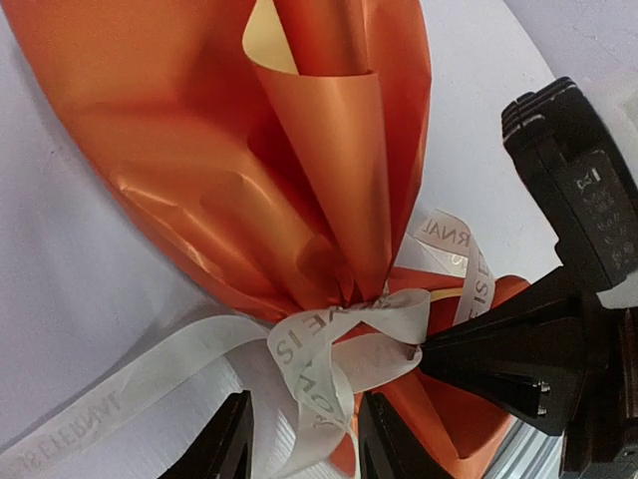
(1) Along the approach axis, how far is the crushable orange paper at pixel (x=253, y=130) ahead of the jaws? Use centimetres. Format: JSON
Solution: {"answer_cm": 5.7}
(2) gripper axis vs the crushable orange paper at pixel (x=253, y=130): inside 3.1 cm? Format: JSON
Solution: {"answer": false}
